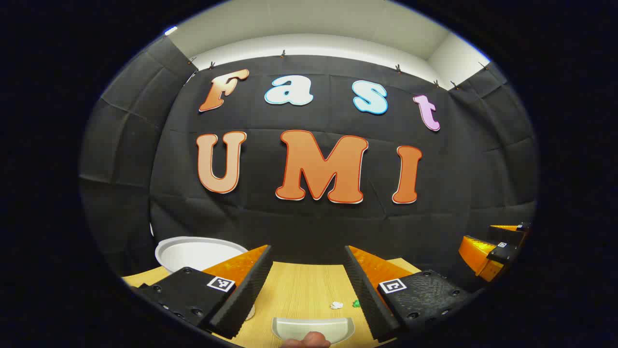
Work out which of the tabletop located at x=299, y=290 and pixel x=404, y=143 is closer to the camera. tabletop located at x=299, y=290
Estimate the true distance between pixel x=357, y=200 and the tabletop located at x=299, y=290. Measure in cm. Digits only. 41.3
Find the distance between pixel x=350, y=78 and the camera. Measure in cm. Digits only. 55.1
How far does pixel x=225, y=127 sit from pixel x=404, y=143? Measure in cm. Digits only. 75.4
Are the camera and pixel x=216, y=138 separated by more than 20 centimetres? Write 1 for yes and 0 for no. 1
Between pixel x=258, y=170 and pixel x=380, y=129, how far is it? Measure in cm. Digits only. 50.9
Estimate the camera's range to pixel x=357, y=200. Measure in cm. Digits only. 52.9
